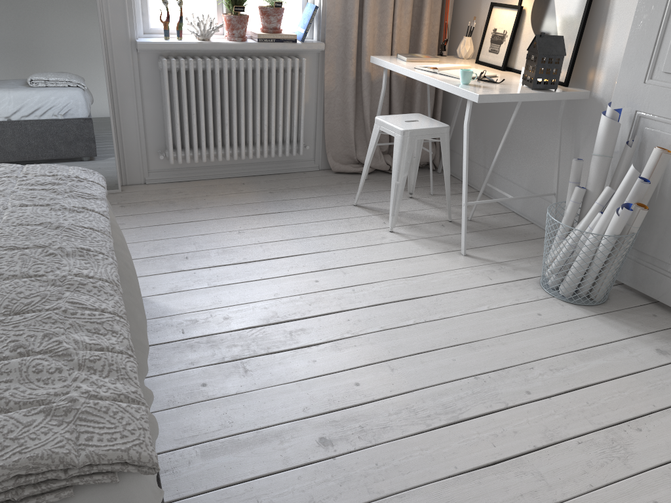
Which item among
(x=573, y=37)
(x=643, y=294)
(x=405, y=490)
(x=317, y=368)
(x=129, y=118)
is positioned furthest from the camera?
(x=129, y=118)

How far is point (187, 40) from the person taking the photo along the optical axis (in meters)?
3.26

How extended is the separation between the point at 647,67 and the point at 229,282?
1946 millimetres

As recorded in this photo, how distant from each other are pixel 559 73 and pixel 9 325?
2.49 meters

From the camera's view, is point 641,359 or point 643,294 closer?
point 641,359

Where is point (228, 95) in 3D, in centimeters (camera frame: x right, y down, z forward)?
(-62, -89, 337)

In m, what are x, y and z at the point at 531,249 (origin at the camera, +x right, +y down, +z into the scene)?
(1.01, 0.00, 2.98)

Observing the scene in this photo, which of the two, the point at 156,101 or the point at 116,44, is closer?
the point at 116,44

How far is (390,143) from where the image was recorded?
12.1 ft

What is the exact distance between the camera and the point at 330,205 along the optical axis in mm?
3359

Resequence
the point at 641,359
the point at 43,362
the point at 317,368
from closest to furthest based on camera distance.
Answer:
the point at 43,362 → the point at 317,368 → the point at 641,359

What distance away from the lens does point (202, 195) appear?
3.38 m

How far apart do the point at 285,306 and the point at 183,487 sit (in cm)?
93

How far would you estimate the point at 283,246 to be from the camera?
9.32 feet

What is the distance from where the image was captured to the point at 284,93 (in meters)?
3.54

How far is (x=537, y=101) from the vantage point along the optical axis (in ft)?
10.4

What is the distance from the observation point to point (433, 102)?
3835 mm

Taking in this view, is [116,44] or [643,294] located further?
[116,44]

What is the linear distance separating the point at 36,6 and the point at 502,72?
241 centimetres

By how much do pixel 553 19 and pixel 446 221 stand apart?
3.75 feet

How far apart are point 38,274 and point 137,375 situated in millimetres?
383

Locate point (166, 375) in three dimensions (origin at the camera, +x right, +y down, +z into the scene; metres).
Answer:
(-0.56, 0.42, 1.93)

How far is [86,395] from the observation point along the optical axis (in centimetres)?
98
